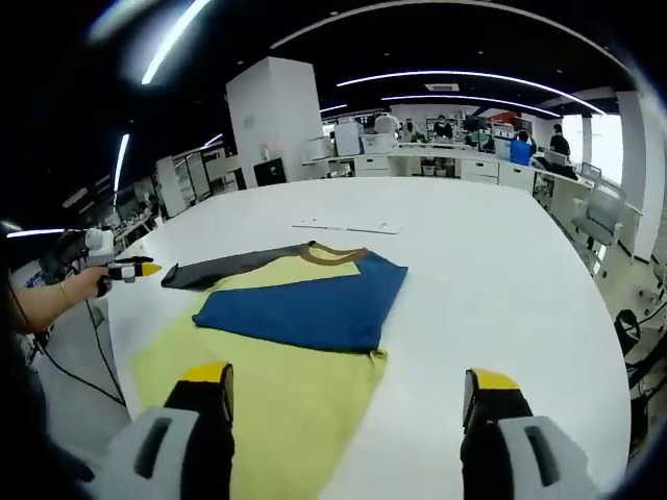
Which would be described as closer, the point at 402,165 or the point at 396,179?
the point at 396,179

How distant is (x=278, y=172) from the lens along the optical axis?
254.5 centimetres

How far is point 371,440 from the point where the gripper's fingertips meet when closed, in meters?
0.093

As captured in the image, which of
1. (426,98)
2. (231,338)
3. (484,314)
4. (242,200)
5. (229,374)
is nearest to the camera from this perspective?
(229,374)

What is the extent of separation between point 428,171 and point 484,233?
4608 mm

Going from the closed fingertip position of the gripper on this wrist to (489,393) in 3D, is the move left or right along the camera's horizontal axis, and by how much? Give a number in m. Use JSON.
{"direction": "right", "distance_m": 0.049}

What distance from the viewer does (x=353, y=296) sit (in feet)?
0.987

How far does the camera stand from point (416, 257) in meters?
0.370

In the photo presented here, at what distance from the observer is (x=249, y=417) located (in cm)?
16.8

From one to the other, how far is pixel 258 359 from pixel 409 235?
362mm

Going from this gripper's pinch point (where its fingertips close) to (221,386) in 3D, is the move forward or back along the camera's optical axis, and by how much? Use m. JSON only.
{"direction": "back", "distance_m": 0.051}

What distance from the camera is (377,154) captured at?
212.3 centimetres

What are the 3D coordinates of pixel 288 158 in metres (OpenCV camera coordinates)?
(-0.749, -1.427, 2.588)

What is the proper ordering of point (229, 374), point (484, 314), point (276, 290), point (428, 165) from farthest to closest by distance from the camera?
1. point (428, 165)
2. point (276, 290)
3. point (484, 314)
4. point (229, 374)

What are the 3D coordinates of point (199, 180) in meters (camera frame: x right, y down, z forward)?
(-4.235, -2.518, 5.038)

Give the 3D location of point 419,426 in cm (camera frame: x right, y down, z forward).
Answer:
(6.4, 13.8, 14.6)

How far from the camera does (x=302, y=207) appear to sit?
0.729 m

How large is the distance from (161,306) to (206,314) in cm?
17.5

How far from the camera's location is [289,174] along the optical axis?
267.3 cm

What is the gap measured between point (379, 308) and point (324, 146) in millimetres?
2652

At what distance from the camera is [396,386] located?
0.607 ft

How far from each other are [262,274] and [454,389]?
356mm

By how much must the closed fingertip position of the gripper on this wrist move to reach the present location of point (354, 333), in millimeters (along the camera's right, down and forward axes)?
(0, 21, 115)

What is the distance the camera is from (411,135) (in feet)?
14.873

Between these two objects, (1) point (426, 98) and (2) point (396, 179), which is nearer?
(2) point (396, 179)

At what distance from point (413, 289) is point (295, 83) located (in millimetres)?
3415

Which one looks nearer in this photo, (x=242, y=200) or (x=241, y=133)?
(x=242, y=200)
